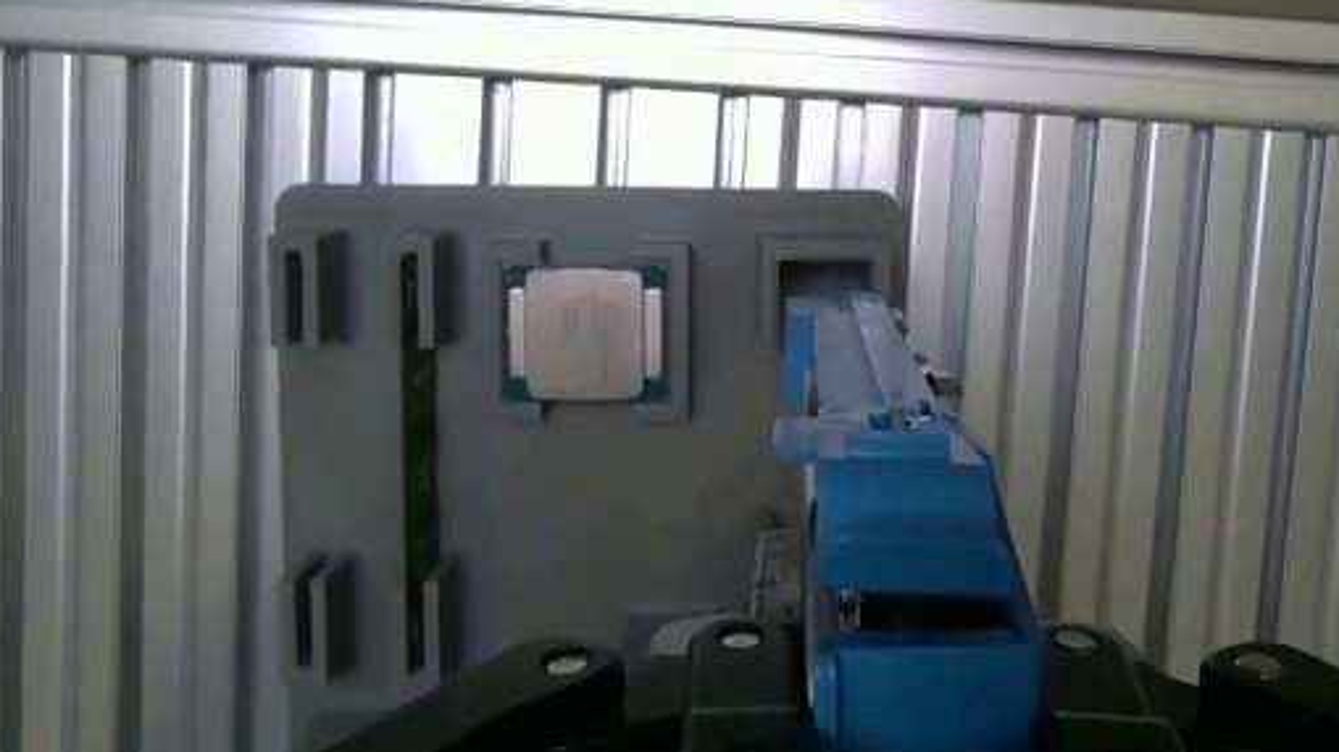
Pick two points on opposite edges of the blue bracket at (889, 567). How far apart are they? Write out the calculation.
True span ≈ 2.3 cm
Edges: (809, 579), (1012, 551)
Apparent span = √((1012 - 809)² + (579 - 551)²) = 205 px
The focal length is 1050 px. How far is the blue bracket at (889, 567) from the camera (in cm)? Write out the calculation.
Depth = focal length × true span / apparent span = 1050 × 2.3 / 205 = 11.8 cm
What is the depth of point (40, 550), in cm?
34.1
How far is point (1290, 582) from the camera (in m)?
0.360
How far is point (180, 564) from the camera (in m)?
0.343
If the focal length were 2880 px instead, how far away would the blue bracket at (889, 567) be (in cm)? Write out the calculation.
Depth = focal length × true span / apparent span = 2880 × 2.3 / 205 = 32.3 cm
